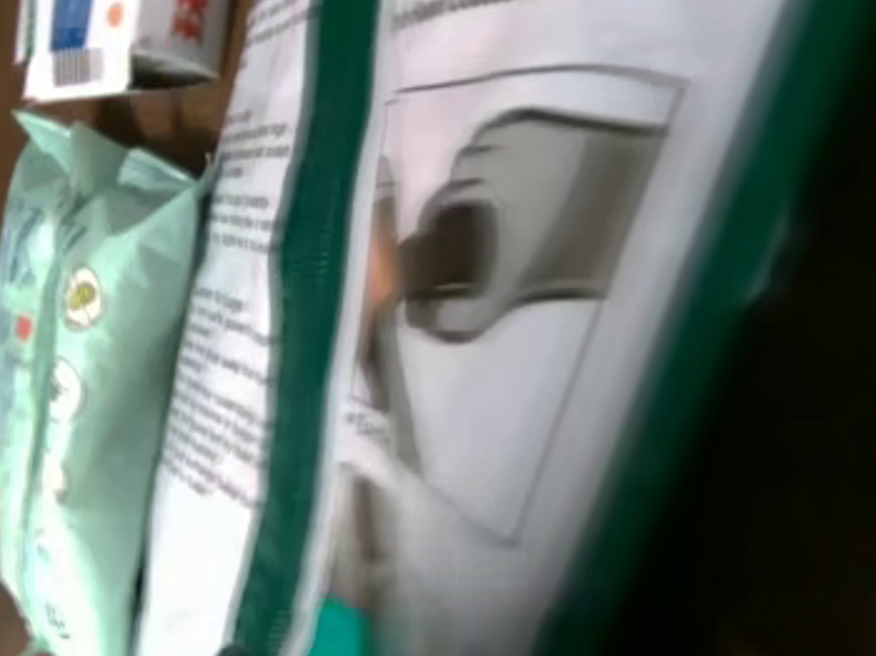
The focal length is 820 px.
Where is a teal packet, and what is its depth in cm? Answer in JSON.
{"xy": [101, 214], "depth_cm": 17.1}
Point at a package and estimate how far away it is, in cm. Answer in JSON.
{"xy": [123, 26], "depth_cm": 16.7}
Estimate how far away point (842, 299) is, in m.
0.097
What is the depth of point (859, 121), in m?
0.096
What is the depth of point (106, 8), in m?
0.171
